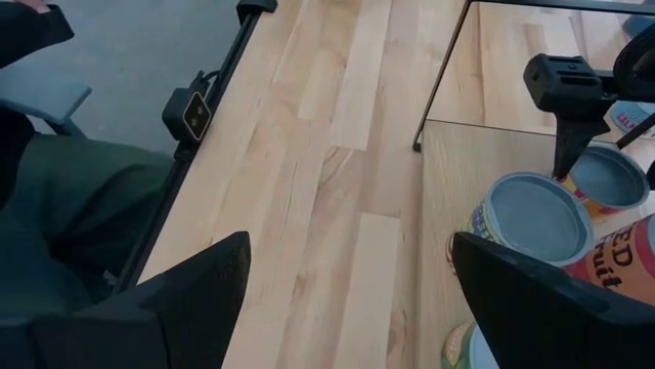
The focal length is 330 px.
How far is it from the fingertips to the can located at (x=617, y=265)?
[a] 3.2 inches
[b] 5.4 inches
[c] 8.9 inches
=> [c] 8.9 inches
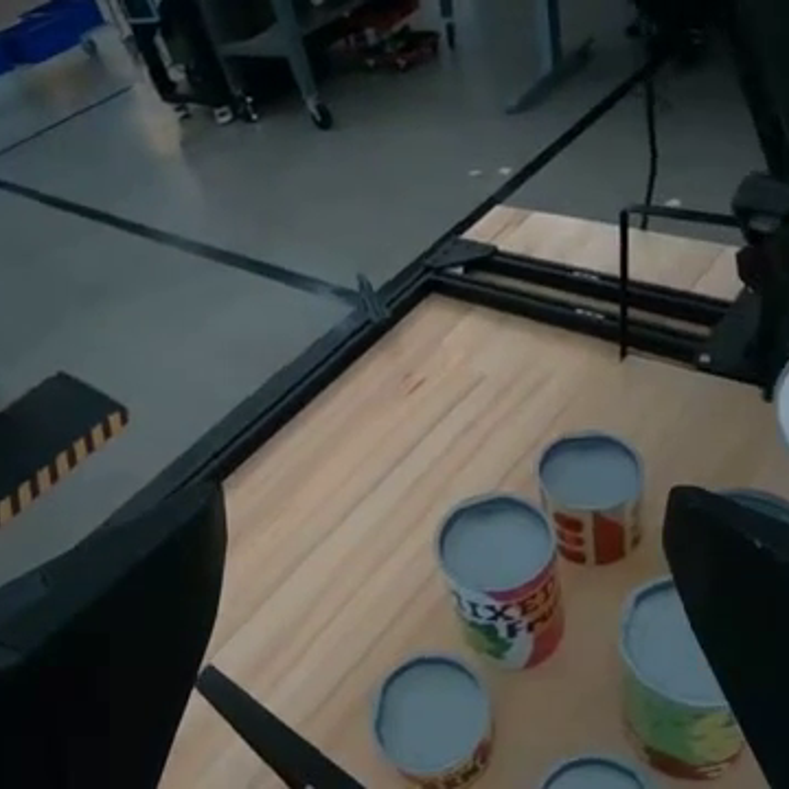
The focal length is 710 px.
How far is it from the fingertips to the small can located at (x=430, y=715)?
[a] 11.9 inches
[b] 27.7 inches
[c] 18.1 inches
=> [a] 11.9 inches
